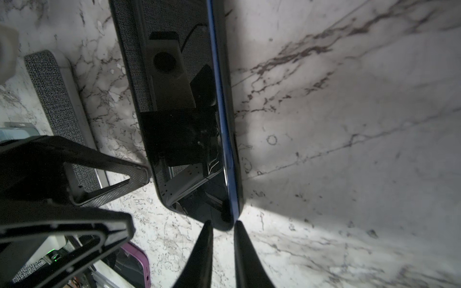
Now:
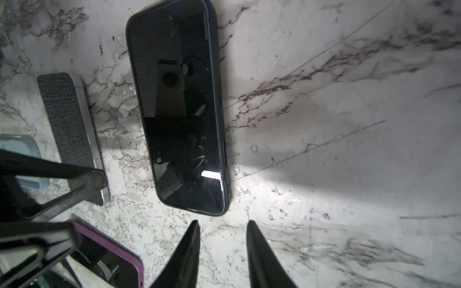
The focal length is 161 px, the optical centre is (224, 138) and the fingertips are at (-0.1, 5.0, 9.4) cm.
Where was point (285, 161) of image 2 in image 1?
[316, 158]
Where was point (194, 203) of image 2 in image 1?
[196, 204]
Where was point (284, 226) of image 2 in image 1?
[309, 240]
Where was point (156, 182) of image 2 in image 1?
[154, 176]
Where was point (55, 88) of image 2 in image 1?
[42, 70]
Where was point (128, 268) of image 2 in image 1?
[133, 262]
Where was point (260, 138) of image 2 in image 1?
[281, 125]
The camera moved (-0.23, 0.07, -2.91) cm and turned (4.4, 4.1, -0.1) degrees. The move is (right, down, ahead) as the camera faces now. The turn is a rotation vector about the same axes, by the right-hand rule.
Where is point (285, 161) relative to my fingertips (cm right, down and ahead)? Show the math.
Same point in image 1: (316, 158)
Lens distortion: small
Without the rotation = (316, 158) rotated by (-4.4, -4.1, 0.1) degrees = (302, 170)
Disparity in x = 302 − 285 = 17 px
Pixels from centre = 302 − 224 = 78 px
Depth = (focal length × move right − pixels from centre × move ahead) ÷ disparity = (161 × (-0.23) − 78 × (-2.91)) ÷ 17 = (-37.03 − (-226.98)) ÷ 17 = 189.95 ÷ 17 = 11.2 cm
Right of the camera = (x − centre x) × depth ÷ focal length = (285 − 224) × 11.2 ÷ 161 = 4.2 cm
Down from the camera = (y − centre y) × depth ÷ focal length = (161 − 138) × 11.2 ÷ 161 = 1.6 cm
Offset = (right, down, depth) − fingertips = (4.2, 1.6, 11.2) − (-0.1, 5.0, 9.4) = (4.3, -3.4, 1.8) cm
Between the fingers? no
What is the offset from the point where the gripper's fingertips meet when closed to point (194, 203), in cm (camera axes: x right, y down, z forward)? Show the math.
Same point in image 1: (196, 204)
Lens distortion: small
Without the rotation = (196, 204) rotated by (-4.4, -4.1, 0.1) degrees = (183, 220)
Disparity in y = 220 − 203 = 17 px
Pixels from centre = 220 − 138 = 82 px
Depth = (focal length × move down − pixels from centre × move ahead) ÷ disparity = (161 × 0.07 − 82 × (-2.91)) ÷ 17 = (11.27 − (-238.62)) ÷ 17 = 249.89 ÷ 17 = 14.7 cm
Right of the camera ≈ -2.7 cm
Down from the camera ≈ 5.5 cm
Offset = (right, down, depth) − fingertips = (-2.7, 5.5, 14.7) − (-0.1, 5.0, 9.4) = (-2.6, 0.5, 5.3) cm
Between the fingers? no
